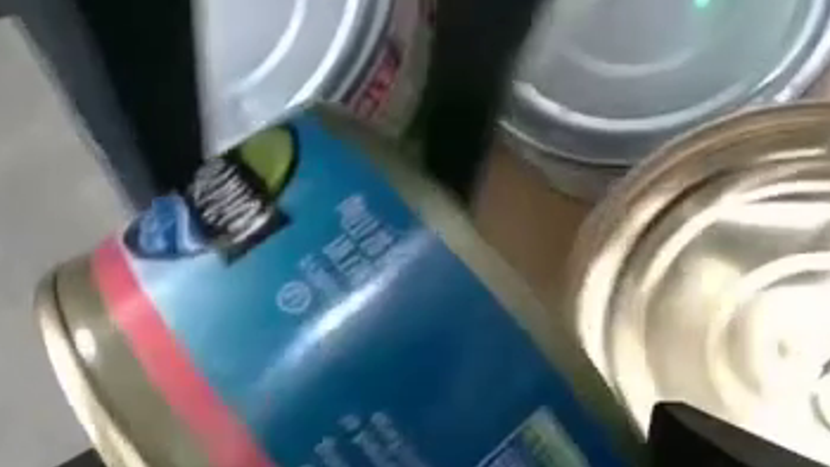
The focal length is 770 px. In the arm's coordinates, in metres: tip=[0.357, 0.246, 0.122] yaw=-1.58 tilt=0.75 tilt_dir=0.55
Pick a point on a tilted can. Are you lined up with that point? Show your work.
Tilted can: at (361, 432)
Going straight down, the gripper lands at: (437, 441)
Offset right in the image ≈ 0.004 m
Offset up in the image ≈ -0.002 m
Image right, in the arm's axes = (cos(yaw), sin(yaw)) = (cos(-1.58), sin(-1.58)) = (-0.009, -1.000)
Image up, in the arm's axes = (-sin(yaw), cos(yaw)) = (1.000, -0.009)
Move = offset right × image right + offset up × image up = 0.004 × (-0.009, -1.000) + (-0.002) × (1.000, -0.009) = (-0.002, -0.004) m
New position = tip + move = (0.357, 0.246) + (-0.002, -0.004) = (0.355, 0.242) m
Distance to move = √((-0.002)² + (-0.004)²) = 0.004 m
Lined up (within 0.02 m)? 0.004 < 0.02, so yes
